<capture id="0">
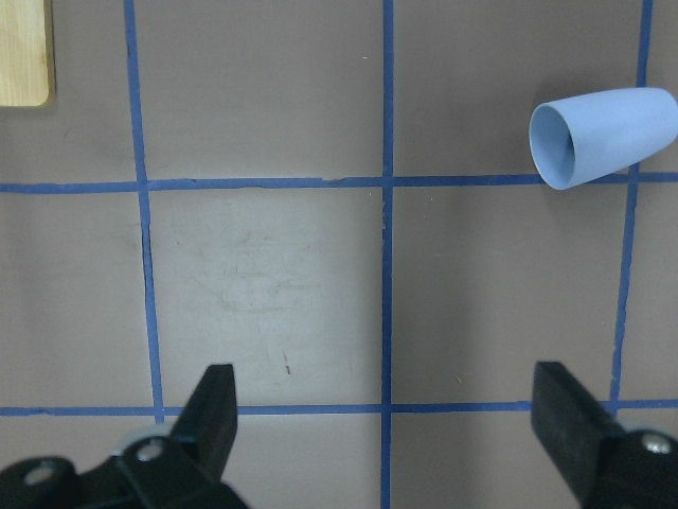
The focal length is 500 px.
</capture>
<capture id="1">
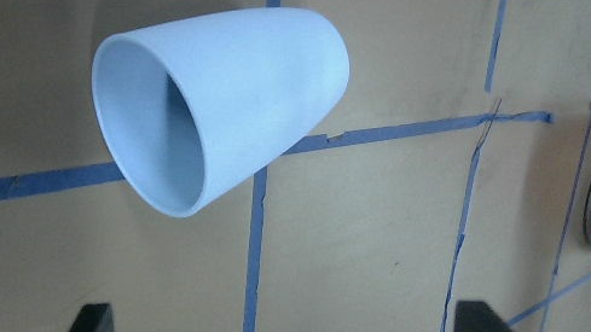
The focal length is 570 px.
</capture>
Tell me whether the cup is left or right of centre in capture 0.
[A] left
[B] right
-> [B]
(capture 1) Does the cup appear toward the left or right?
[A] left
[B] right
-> [A]
